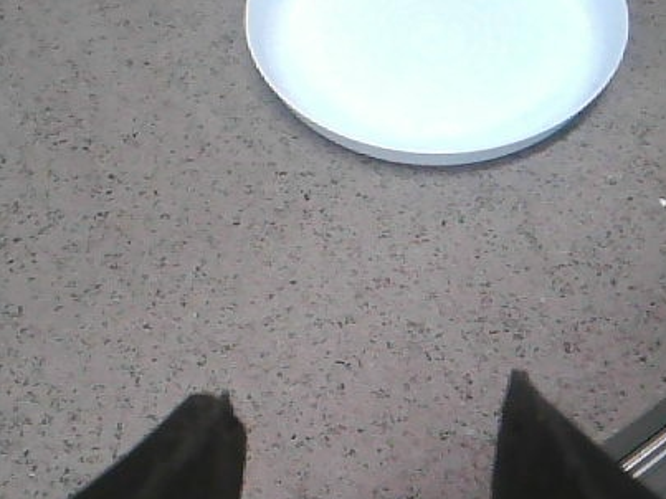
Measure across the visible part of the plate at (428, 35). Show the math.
Physical size: about 18.1 cm
Opposite edges: (247, 36), (627, 36)
Size in the image = 627 - 247 = 380 px
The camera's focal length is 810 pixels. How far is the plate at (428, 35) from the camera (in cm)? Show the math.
Depth = focal length * physical size / size in the image = 810 * 18.1 / 380 = 38.6 cm
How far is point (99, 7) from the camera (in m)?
0.429
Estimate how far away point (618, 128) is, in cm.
37.8
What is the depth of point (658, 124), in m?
0.378
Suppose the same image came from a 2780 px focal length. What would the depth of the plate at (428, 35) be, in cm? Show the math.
Depth = focal length * physical size / size in the image = 2780 * 18.1 / 380 = 132.4 cm
